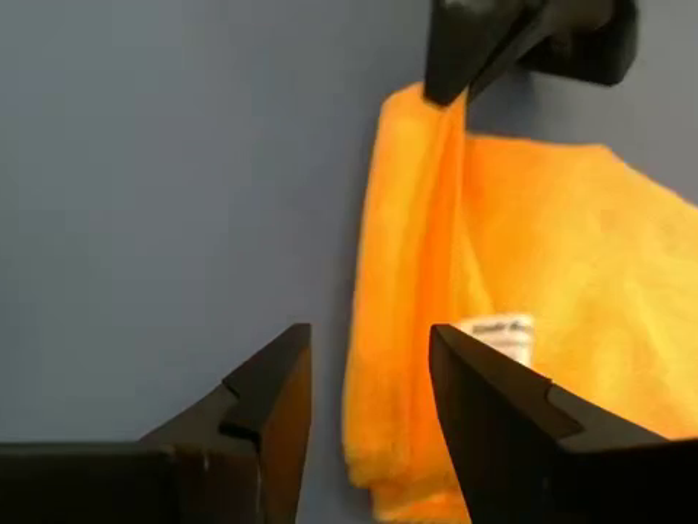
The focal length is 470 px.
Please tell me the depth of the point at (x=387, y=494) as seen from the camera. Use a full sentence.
The point at (x=387, y=494) has a depth from the camera of 12.9 cm.
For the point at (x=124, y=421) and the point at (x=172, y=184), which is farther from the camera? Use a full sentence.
When the point at (x=124, y=421) and the point at (x=172, y=184) are compared by camera distance, the farther is the point at (x=172, y=184).
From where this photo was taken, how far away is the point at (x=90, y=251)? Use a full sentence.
The point at (x=90, y=251) sits 13.7 cm from the camera.
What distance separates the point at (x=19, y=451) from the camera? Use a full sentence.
In this image, the depth of the point at (x=19, y=451) is roughly 3.3 cm.
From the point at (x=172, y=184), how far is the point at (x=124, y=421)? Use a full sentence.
A straight line from the point at (x=172, y=184) to the point at (x=124, y=421) would be 8.1 cm long.
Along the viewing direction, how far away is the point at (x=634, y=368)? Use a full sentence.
The point at (x=634, y=368) sits 17.8 cm from the camera.
